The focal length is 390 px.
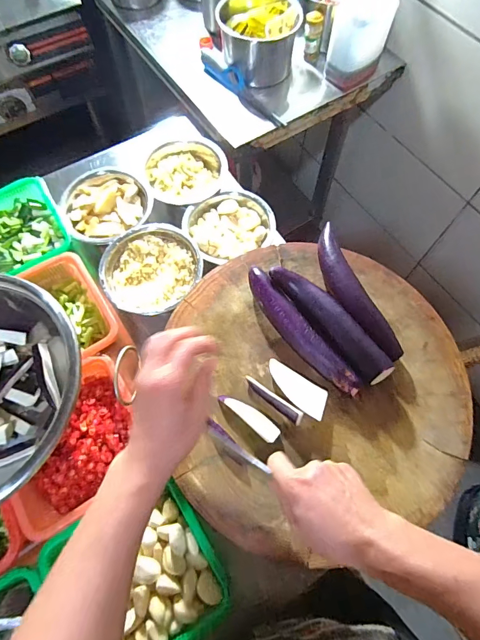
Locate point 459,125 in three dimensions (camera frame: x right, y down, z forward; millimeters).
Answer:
(508, -451, 874)

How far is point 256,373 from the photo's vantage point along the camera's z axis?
526 mm

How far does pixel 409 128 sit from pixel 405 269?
45.6 centimetres

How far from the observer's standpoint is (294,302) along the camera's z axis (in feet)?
1.723

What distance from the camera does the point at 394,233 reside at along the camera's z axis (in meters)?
1.252

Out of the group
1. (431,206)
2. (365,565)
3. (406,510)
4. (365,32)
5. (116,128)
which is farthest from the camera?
(116,128)

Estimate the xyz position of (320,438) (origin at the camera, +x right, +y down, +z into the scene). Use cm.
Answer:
(10.1, 14.5, 49.5)

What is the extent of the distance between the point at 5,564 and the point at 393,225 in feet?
4.022

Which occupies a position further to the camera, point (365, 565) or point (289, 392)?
point (289, 392)

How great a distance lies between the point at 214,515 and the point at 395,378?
0.282 metres

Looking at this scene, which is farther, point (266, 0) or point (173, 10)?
point (173, 10)

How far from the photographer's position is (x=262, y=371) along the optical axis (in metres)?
0.527

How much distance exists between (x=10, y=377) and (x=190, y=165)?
46.8 cm

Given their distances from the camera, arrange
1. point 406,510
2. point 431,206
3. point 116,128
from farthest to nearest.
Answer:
point 116,128
point 431,206
point 406,510

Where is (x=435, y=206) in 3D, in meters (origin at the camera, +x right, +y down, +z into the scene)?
(0.541, -0.317, 1.062)

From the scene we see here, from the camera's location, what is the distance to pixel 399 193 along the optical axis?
114.4 cm

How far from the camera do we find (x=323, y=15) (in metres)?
0.818

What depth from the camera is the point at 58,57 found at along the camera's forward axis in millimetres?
1193

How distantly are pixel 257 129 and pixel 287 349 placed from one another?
79.8 cm

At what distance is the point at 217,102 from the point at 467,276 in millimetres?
861

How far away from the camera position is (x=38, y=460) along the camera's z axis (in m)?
0.406

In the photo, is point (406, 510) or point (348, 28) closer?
point (406, 510)

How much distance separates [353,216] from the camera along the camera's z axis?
1.344m
